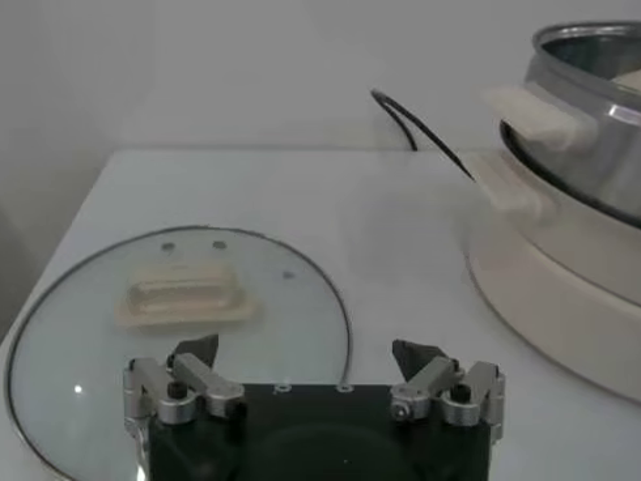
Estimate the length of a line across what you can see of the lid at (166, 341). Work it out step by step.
Physical size ≈ 28.3 cm
Edges: (11, 416), (319, 269)
Size in pixels = sqrt((319 - 11)^2 + (416 - 269)^2) = 341 px
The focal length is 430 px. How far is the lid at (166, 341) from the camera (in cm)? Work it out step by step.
Depth = focal length * physical size / size in pixels = 430 * 28.3 / 341 = 35.7 cm
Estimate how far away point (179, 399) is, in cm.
15.0
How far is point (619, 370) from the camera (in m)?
0.32
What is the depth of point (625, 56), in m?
0.40
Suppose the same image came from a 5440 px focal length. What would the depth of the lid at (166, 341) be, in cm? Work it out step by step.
Depth = focal length * physical size / size in pixels = 5440 * 28.3 / 341 = 451.5 cm
